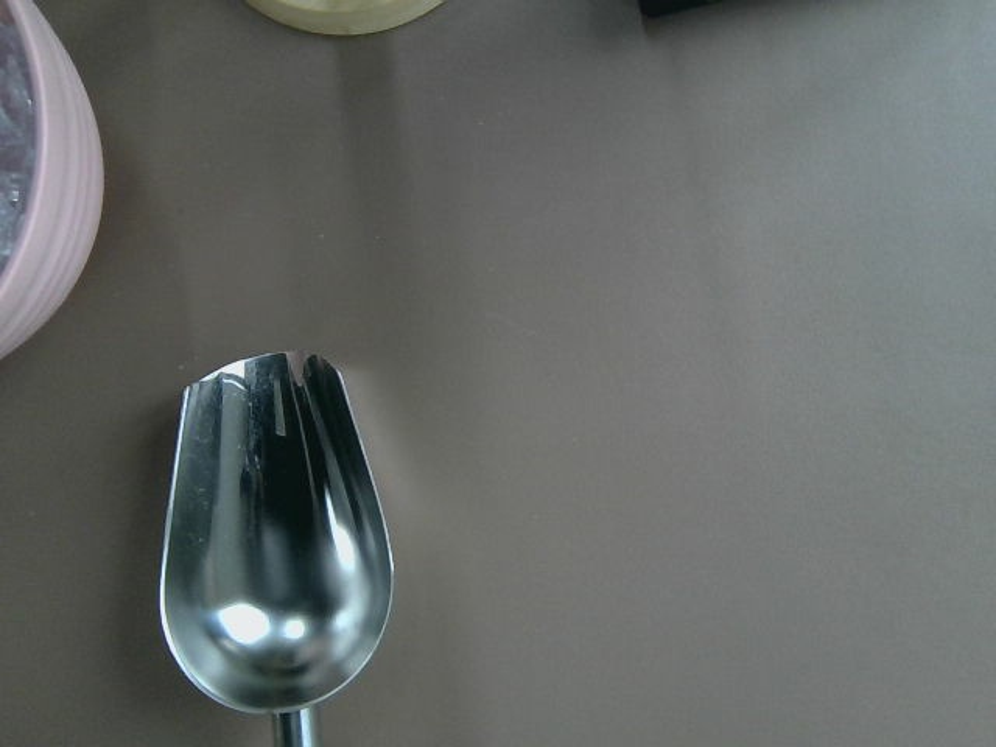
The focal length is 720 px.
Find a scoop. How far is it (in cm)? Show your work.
Position in the image: (277, 537)
Opposite edges: (162, 550), (391, 550)
Apparent span = 391 − 162 = 229 px
Physical span ≈ 9.4 cm
Depth = focal length × physical span ÷ apparent span = 720 × 9.4 ÷ 229 = 29.6 cm
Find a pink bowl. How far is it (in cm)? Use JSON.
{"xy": [39, 187], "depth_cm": 23.4}
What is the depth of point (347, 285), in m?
0.329
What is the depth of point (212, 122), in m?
0.330
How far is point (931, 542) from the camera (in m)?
0.320
